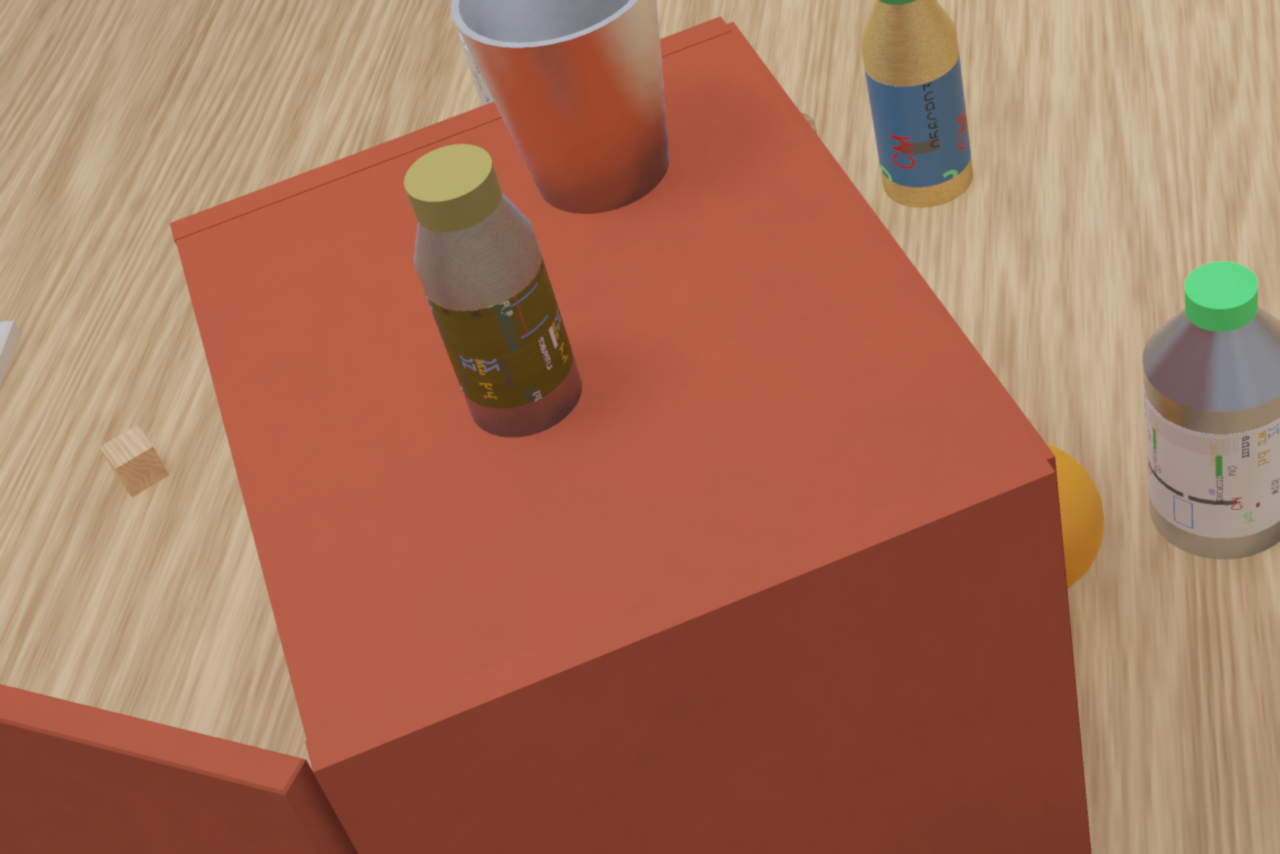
Give the depth of the bottle at (490, 295) relative to the camera. No need to be exact. Write numbers in words. Answer: six hundred sixty-one millimetres
depth from camera for the cup at (576, 93)
No need to be exact. Write numbers in words. Answer: seven hundred forty millimetres
Which is closest to the camera between the surface at (1059, 456) and the cube at (134, 461)? Answer: the surface at (1059, 456)
I want to know how far the surface at (411, 302) is from the camera. No need to be exact. Write numbers in words. Answer: seven hundred seventy-five millimetres
I want the one farther from the camera, the surface at (1221, 469) or the surface at (628, 837). Answer: the surface at (1221, 469)
